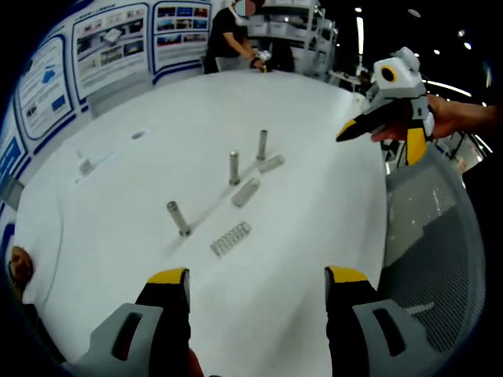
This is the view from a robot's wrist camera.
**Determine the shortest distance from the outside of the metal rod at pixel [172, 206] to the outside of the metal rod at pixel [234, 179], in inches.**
3.7 inches

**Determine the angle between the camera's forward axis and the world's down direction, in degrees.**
43°

